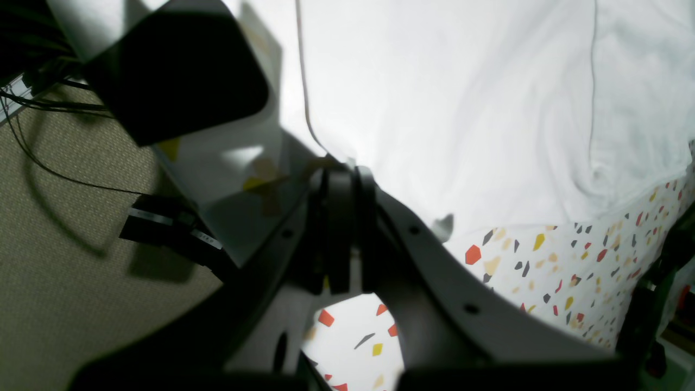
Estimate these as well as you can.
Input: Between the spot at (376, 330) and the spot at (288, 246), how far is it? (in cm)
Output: Approximately 12.6 cm.
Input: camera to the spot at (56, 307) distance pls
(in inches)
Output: It's 27.4 in away.
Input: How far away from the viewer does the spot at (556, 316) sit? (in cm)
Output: About 29.9 cm.
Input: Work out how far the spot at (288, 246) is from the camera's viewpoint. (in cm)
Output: I'd say 7.8 cm.
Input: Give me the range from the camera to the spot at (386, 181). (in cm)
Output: Close to 13.9 cm.
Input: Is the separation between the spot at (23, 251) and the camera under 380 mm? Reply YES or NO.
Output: NO
